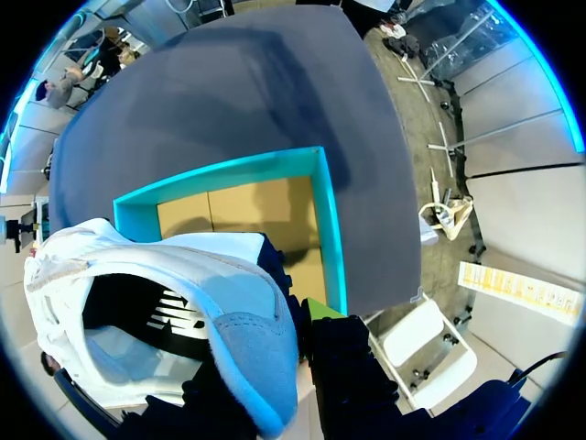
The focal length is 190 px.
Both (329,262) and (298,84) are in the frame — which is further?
(298,84)

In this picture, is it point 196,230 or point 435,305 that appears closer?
point 196,230

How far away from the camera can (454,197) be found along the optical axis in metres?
1.128

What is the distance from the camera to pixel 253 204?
376mm

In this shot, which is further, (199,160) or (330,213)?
(199,160)

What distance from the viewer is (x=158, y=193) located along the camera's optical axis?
0.934ft

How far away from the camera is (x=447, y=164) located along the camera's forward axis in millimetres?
1115

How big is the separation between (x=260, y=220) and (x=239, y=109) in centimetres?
25.4

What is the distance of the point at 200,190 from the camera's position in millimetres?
344

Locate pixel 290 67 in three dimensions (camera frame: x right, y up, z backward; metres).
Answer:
(-0.001, 0.381, -0.356)

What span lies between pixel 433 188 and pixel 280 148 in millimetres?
1302

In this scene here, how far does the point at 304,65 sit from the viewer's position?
355 mm

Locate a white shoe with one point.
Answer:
[166, 303]

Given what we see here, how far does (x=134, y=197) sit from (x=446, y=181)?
174.7cm

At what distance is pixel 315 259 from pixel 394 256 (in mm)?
180

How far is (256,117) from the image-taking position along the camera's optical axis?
367 millimetres

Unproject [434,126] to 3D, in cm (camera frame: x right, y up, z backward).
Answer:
(116.3, 80.0, -109.6)

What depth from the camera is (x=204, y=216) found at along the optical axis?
1.242 ft
